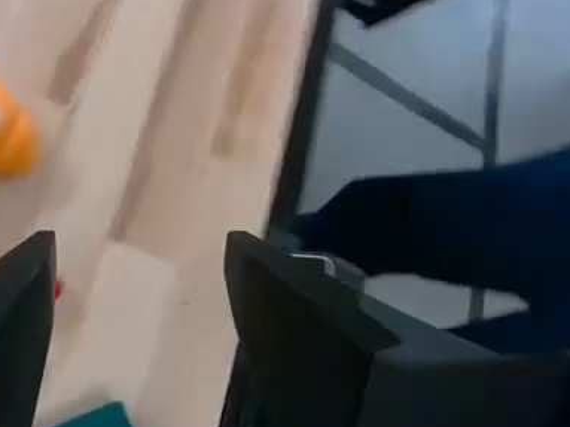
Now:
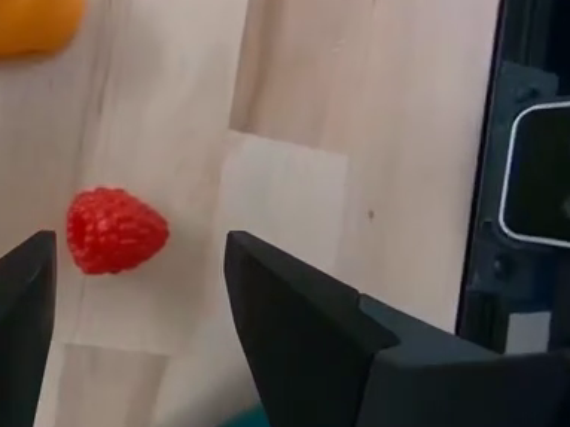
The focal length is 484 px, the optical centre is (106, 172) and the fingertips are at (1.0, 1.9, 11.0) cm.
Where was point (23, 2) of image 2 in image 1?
[9, 153]
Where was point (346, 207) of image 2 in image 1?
[168, 297]
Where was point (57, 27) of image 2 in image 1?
[22, 167]
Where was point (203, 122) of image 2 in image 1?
[93, 231]
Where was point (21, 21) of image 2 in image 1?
[6, 160]
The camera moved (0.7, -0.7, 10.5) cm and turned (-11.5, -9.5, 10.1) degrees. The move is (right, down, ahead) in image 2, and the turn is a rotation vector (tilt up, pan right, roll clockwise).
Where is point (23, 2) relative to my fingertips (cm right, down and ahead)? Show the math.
In image 1: (9, 153)
Lens distortion: small
Without the rotation = (9, 153) rotated by (11.5, 9.5, -10.1) degrees = (79, 66)
Disparity in y = 66 - 2 = 64 px
Pixels from centre = 66 - 172 = -106 px
Depth = (focal length * move down - pixels from centre * move ahead) / disparity = (484 * (-0.7) - (-106) * 10.5) / 64 = (-338.8 - (-1113)) / 64 = 774.2 / 64 = 12.1 cm
Right of the camera = (x - centre x) * depth / focal length = (23 - 106) * 12.1 / 484 = -2.1 cm
Down from the camera = (y - centre y) * depth / focal length = (2 - 172) * 12.1 / 484 = -4.2 cm
From the fingertips = (right, down, depth) - fingertips = (-2.1, -4.2, 12.1) - (1.0, 1.9, 11.0) = (-3.1, -6.1, 1.1) cm
Between the fingers? no
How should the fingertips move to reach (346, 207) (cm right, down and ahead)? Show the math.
In image 1: (168, 297)
Lens distortion: small
Without the rotation = (168, 297) rotated by (11.5, 9.5, -10.1) degrees = (262, 180)
Disparity in x = 262 - 346 = -84 px
Pixels from centre = 262 - 106 = 156 px
Depth = (focal length * move right - pixels from centre * move ahead) / disparity = (484 * 0.7 - 156 * 10.5) / (-84) = (338.8 - 1638) / (-84) = -1299.2 / (-84) = 15.5 cm
Right of the camera = (x - centre x) * depth / focal length = (346 - 106) * 15.5 / 484 = 7.7 cm
Down from the camera = (y - centre y) * depth / focal length = (207 - 172) * 15.5 / 484 = 1.1 cm
From the fingertips = (right, down, depth) - fingertips = (7.7, 1.1, 15.5) - (1.0, 1.9, 11.0) = (6.7, -0.8, 4.5) cm
Between the fingers? no
